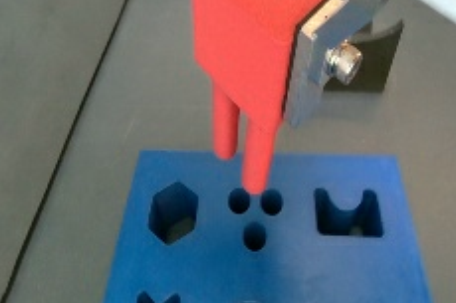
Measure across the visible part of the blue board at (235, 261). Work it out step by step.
Physical span ≈ 22.8 cm
Opposite edges: (114, 261), (419, 261)
Apparent span = 419 - 114 = 305 px
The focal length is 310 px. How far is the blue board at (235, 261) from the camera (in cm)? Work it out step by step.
Distance = focal length · physical span / apparent span = 310 · 22.8 / 305 = 23.2 cm
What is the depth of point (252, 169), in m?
0.185
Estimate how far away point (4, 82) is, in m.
0.329
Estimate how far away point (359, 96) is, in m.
0.372
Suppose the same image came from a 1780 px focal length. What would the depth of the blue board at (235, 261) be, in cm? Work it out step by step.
Distance = focal length · physical span / apparent span = 1780 · 22.8 / 305 = 133.1 cm
